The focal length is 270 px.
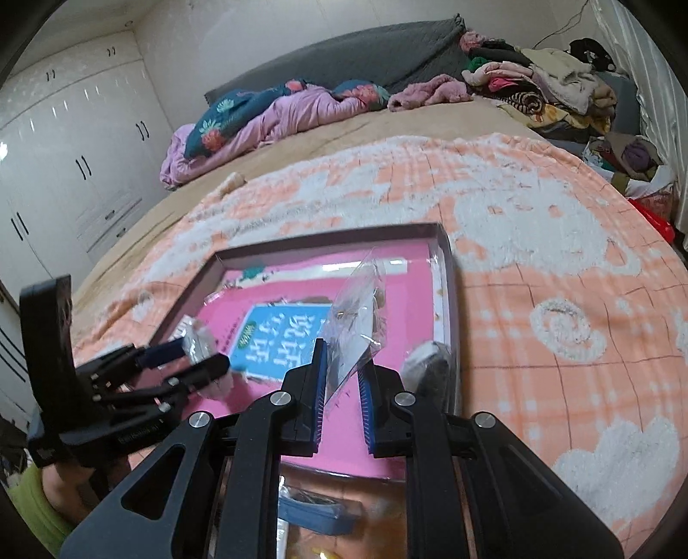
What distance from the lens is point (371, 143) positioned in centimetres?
64.0

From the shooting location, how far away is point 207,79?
1.67 m

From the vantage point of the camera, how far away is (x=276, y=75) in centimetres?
152.5

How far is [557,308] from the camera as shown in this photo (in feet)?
0.56

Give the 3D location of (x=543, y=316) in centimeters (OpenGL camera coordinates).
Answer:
(16.7, -2.8, -17.1)

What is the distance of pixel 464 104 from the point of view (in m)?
0.91

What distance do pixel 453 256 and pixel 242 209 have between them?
0.47 m

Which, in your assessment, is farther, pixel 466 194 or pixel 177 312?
pixel 466 194

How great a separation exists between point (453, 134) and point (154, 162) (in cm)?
271.3

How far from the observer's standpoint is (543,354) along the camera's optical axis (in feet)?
0.49

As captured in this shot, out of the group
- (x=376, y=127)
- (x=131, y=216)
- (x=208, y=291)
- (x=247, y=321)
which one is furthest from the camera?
(x=131, y=216)

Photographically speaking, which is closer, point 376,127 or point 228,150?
point 376,127

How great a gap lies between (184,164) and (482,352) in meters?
1.74

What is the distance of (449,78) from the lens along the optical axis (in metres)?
1.05

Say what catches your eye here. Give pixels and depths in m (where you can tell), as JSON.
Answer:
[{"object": "orange-and-white plush checked blanket", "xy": [559, 275], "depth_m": 0.191}, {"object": "purple-and-teal floral quilt", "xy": [267, 116], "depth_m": 1.209}, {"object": "flat clear plastic sleeve", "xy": [357, 318]}]

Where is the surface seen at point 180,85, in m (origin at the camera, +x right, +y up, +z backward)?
(-1.616, 1.977, -1.704)

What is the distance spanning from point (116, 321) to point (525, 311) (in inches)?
25.50

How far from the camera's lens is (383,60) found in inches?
51.85
